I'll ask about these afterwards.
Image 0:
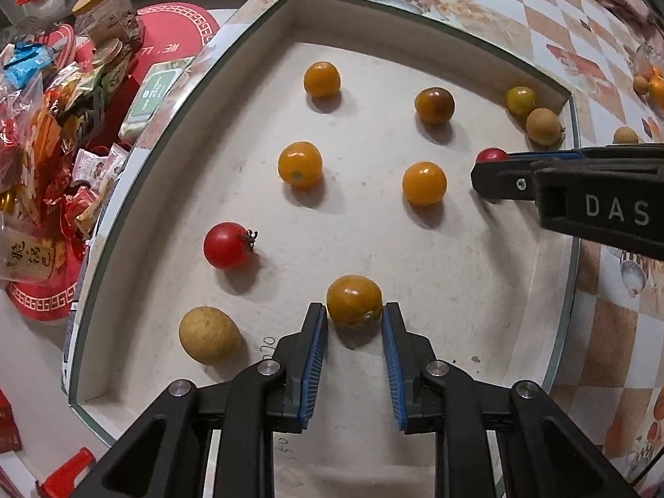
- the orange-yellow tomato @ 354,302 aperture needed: 2.3 cm
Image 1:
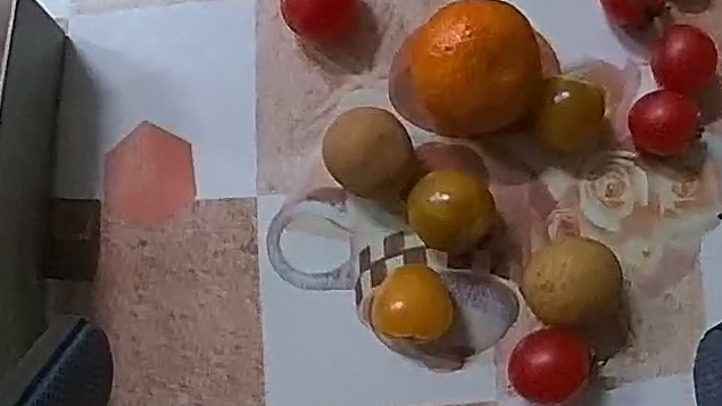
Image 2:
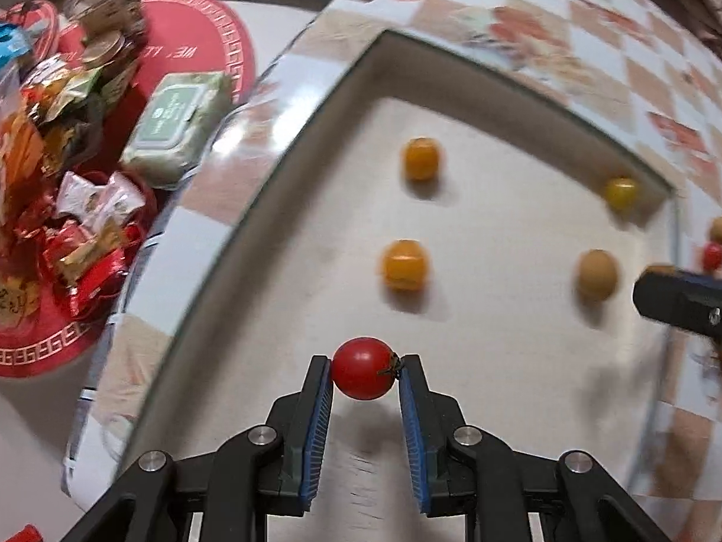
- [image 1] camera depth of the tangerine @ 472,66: 18.0 cm
